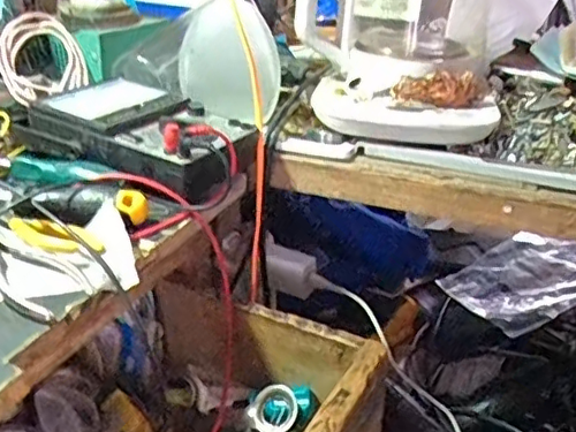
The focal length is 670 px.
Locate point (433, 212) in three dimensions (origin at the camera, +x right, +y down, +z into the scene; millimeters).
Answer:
(122, -3, 559)

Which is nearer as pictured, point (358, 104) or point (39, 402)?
point (39, 402)

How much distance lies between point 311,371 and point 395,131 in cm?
21.3

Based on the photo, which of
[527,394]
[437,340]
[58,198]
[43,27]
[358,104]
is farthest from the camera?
[437,340]

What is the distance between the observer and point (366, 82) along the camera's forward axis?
0.633m

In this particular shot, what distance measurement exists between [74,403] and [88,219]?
0.473 ft

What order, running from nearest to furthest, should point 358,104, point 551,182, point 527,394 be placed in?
point 551,182 < point 358,104 < point 527,394

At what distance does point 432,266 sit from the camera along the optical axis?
872 millimetres

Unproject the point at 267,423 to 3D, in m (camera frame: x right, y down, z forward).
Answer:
(-0.015, 0.159, 0.514)

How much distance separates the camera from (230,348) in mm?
557

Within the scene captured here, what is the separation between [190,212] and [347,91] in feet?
0.669

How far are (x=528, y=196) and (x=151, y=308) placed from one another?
32.3 centimetres

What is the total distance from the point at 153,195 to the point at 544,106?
361 mm

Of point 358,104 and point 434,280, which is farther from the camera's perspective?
point 434,280

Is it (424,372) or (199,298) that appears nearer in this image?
(199,298)

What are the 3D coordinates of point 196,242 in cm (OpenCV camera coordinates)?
(-7.7, 2.2, 55.9)

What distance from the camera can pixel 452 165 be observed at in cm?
55.6

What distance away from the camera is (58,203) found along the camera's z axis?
1.552 feet

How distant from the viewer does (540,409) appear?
0.777 metres

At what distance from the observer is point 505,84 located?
0.678 metres

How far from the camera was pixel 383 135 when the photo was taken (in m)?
0.576

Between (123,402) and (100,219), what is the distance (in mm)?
165

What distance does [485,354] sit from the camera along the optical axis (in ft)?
2.701
